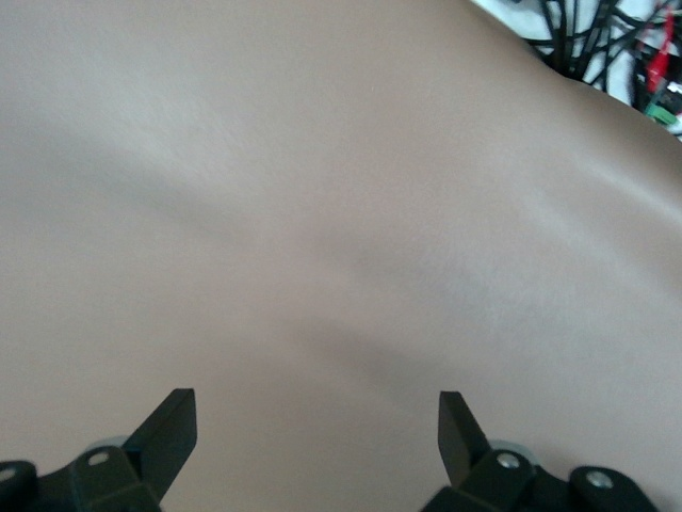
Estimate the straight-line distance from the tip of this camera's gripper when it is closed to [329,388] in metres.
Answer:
0.212

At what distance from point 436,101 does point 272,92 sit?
13.3cm

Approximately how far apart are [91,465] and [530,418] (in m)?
0.389

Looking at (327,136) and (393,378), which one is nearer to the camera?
(327,136)

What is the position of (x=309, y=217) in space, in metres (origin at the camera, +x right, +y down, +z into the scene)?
(-0.029, -0.036, 0.344)

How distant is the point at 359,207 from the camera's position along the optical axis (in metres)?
0.346

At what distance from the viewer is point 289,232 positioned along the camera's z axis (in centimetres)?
34.4

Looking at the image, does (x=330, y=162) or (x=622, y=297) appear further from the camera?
(x=622, y=297)

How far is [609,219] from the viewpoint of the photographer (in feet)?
1.196

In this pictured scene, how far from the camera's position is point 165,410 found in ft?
0.430

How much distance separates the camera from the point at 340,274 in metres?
0.353

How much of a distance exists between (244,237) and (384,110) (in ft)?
0.506

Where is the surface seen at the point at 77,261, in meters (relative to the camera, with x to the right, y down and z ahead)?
(-0.218, 0.001, 0.335)

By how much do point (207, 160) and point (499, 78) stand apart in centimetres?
24.8

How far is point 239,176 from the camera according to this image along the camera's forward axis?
33.4 cm

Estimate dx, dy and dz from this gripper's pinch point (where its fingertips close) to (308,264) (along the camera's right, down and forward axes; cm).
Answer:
(-2.0, -5.9, 18.6)

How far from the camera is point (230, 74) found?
0.321 m

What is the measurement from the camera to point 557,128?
0.348m

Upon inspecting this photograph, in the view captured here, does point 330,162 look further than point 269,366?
No

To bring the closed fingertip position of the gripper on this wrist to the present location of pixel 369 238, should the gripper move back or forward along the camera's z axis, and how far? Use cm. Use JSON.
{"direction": "forward", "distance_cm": 18.6}

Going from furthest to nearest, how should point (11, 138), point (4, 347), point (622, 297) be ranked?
point (622, 297) > point (4, 347) > point (11, 138)

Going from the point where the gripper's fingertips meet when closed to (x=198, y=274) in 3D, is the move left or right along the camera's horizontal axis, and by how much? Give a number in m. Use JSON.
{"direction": "left", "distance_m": 0.111}

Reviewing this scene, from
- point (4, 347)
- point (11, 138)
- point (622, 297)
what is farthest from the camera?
point (622, 297)

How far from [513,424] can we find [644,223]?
0.718ft

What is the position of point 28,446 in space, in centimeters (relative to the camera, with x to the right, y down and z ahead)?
(-27.4, 16.1, 35.5)

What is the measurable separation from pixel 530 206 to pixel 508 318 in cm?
10.1

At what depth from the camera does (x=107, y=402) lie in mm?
355
